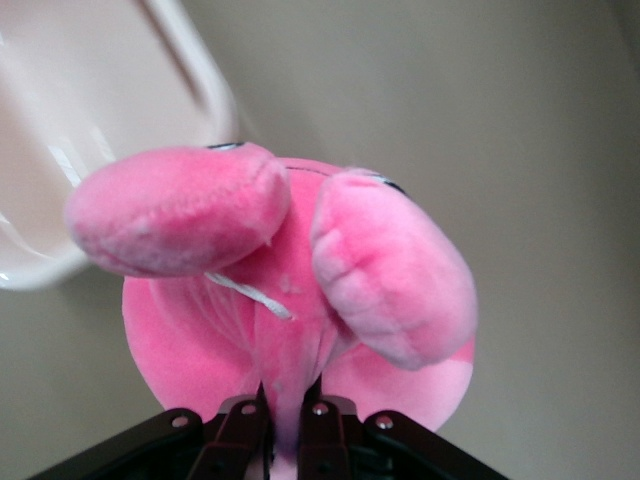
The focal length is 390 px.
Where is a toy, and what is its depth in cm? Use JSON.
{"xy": [278, 272], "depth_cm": 13.9}
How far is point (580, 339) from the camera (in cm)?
39.5
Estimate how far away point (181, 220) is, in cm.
12.6
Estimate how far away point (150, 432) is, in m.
0.106
